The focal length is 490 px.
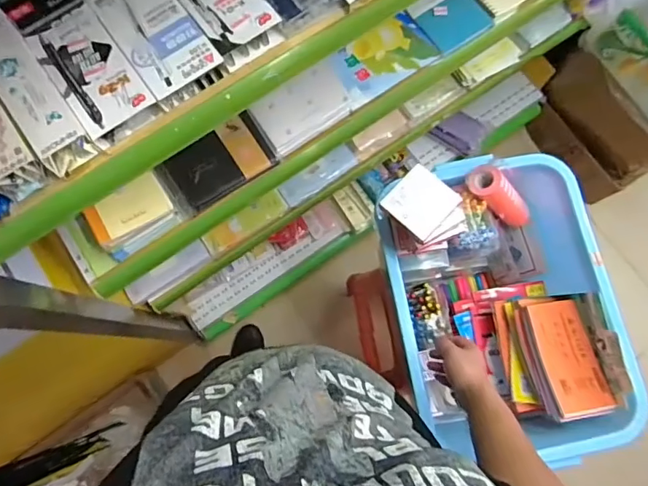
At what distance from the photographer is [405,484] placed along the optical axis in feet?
0.95

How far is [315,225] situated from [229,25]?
2.920 ft

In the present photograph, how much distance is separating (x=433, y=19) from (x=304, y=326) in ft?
3.10

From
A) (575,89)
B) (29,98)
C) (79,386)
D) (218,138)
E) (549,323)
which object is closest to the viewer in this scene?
(29,98)

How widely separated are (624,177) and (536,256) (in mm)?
661

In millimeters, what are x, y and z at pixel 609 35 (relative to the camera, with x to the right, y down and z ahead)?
(655, -477, 1129)

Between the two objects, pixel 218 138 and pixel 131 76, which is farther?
pixel 218 138

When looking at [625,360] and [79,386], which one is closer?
[625,360]

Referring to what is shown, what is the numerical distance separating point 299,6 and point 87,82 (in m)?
0.23

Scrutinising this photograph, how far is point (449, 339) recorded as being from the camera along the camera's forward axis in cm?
75.0

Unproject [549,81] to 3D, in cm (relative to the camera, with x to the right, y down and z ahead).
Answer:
(65.2, -46.8, 142.2)

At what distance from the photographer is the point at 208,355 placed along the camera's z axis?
4.910 ft

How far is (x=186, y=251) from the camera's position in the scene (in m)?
1.00

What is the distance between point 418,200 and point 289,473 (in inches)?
19.68

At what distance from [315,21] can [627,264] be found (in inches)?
56.27

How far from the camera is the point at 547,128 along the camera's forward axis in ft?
5.00

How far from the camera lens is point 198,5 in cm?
49.8

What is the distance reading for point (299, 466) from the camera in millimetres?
297

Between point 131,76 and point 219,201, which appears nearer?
point 131,76

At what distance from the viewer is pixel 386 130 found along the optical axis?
3.549 ft

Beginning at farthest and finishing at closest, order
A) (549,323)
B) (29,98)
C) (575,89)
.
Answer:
(575,89) > (549,323) > (29,98)

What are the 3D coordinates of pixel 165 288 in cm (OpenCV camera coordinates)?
(-33.0, 9.5, 102.0)

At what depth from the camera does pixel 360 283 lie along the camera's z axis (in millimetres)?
1301
